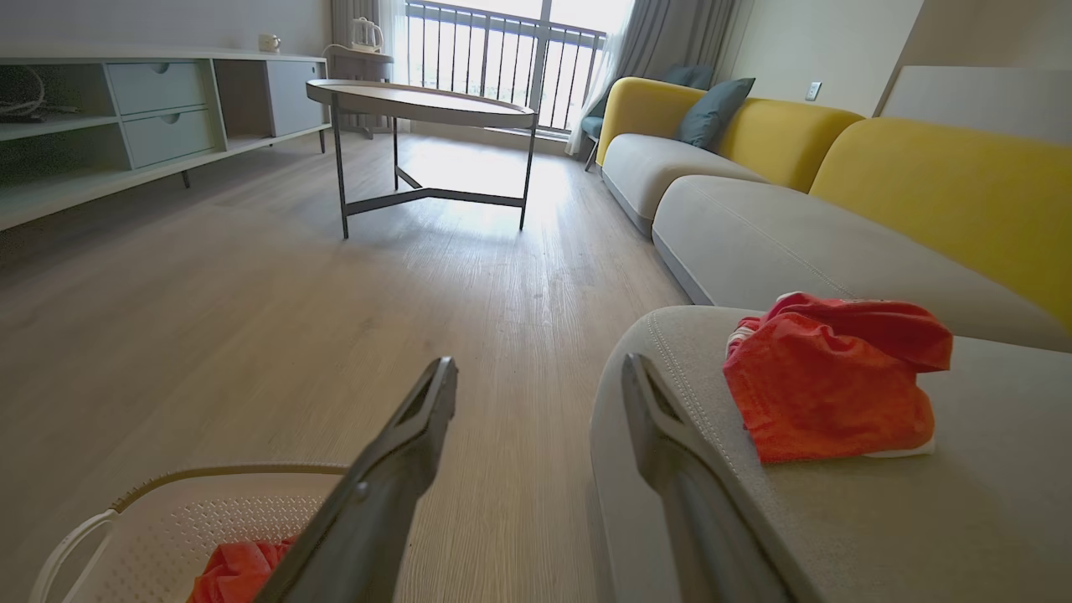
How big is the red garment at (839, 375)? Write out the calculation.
Real size: about 11.3 cm
Edges: (834, 299), (845, 456)
Size in the image = sqrt((845 - 834)^2 + (456 - 299)^2) = 157 px
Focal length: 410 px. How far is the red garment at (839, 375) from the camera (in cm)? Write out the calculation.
Distance = focal length * real size / size in the image = 410 * 11.3 / 157 = 29.5 cm
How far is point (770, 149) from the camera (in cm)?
193.4
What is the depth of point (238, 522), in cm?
46.8
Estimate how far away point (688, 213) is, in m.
1.372
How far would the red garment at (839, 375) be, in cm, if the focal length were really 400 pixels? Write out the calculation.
Distance = focal length * real size / size in the image = 400 * 11.3 / 157 = 28.8 cm
